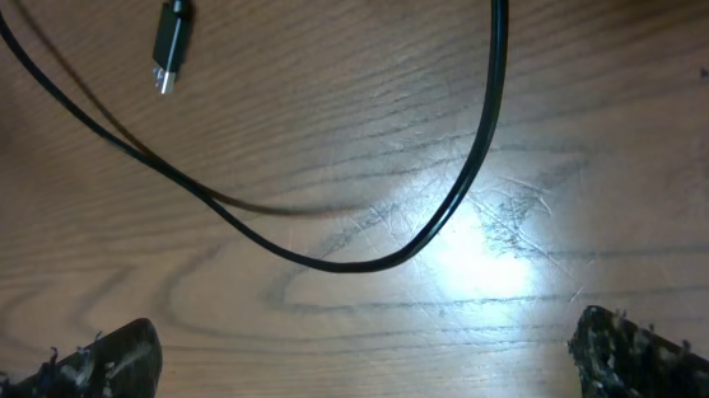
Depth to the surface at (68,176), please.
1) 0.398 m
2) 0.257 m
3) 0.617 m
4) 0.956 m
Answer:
2
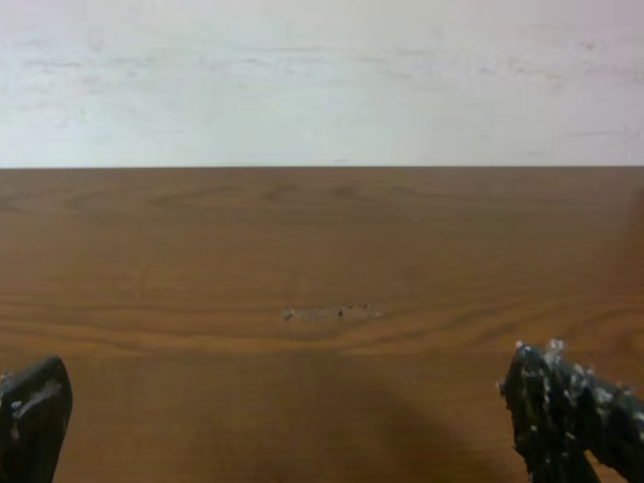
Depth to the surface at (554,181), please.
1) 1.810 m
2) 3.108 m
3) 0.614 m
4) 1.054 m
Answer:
3
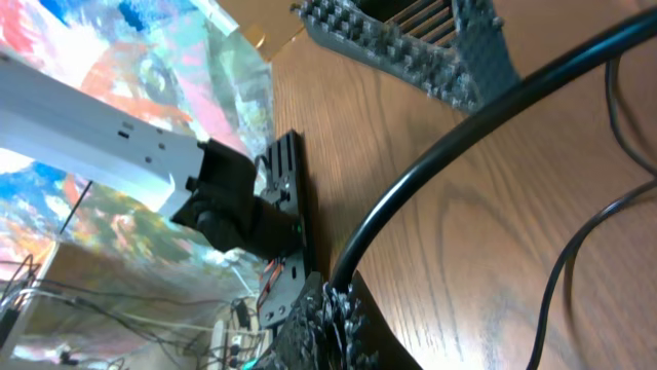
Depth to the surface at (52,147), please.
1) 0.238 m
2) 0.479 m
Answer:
1
